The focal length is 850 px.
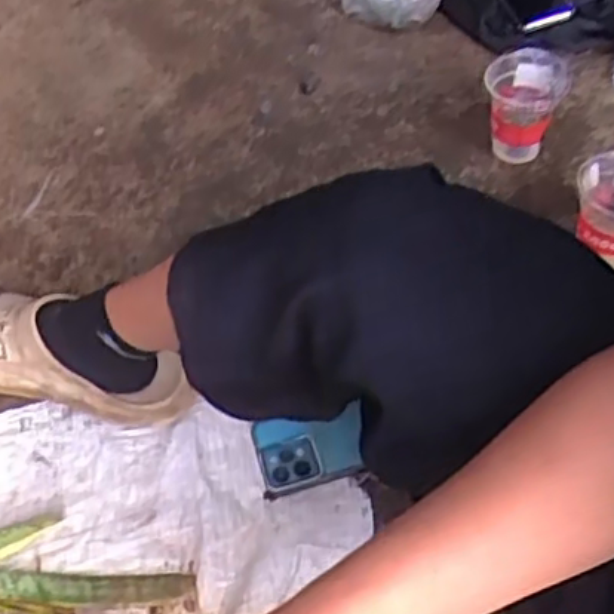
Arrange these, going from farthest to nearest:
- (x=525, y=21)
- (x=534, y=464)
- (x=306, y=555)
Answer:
(x=525, y=21)
(x=306, y=555)
(x=534, y=464)

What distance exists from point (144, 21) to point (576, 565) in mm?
1102

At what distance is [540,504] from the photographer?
414 mm

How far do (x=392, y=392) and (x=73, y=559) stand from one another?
422 mm

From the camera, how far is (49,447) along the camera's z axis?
858mm

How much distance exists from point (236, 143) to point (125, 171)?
0.485ft

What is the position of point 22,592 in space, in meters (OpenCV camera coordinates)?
(-0.255, 0.256, 0.768)

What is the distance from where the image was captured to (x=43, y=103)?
116.4 centimetres

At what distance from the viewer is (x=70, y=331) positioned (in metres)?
0.828

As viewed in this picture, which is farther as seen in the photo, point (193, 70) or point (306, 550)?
point (193, 70)

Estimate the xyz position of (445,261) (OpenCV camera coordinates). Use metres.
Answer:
(0.081, -0.027, 0.501)

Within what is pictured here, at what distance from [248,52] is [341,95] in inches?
6.99

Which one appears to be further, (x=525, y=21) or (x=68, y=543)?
(x=525, y=21)

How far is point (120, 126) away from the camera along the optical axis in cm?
113.3

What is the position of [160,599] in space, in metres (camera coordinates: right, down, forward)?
(-0.129, 0.257, 0.756)

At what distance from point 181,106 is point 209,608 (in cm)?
68.0

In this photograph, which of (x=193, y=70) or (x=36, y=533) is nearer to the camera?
(x=36, y=533)

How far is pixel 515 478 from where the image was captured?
418mm

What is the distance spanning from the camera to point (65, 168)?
109.5 cm

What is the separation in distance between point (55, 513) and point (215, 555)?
16.4 centimetres

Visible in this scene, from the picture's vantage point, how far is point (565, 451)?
0.421 m

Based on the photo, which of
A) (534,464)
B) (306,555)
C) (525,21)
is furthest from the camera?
(525,21)

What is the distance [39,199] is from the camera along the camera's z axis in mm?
1059
